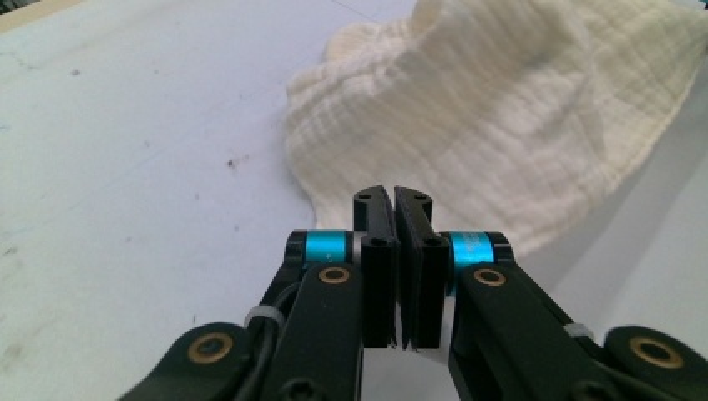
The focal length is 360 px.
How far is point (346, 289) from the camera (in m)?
0.067
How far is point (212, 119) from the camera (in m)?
0.231
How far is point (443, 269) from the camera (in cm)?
7.7
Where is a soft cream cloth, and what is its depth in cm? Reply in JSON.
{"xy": [495, 104], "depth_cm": 15.9}
